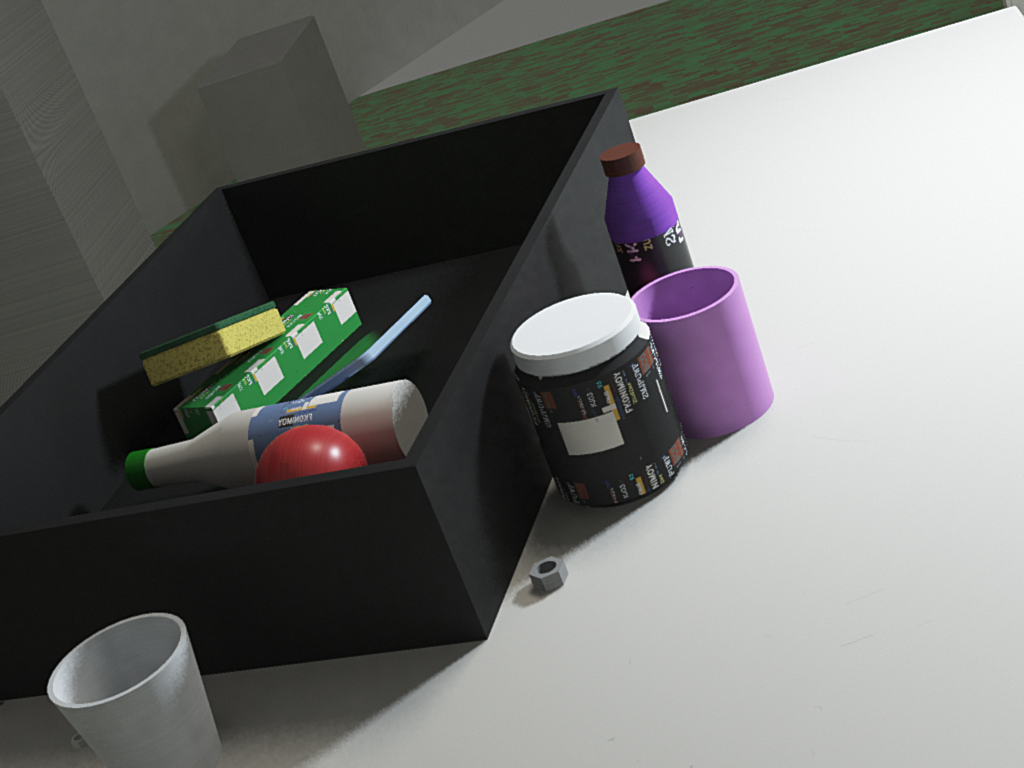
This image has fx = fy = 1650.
<question>I need to know: is the box at (272, 361) nearer the camera than the cup at (147, 710) is? (yes/no)</question>
<answer>no</answer>
<question>Along the viewing direction, how far away is the jar at (598, 400), in centimetres? Just the number.</question>
<answer>98.7</answer>
<question>How far are the jar at (598, 400) and the spot at pixel (353, 634) from each other, in centimetres? Just the number.</question>
<answer>20.1</answer>
<question>How far apart, point to point, are the mug at (707, 349) and the cup at (147, 710), in centimetres? Just the number.</question>
<answer>40.5</answer>
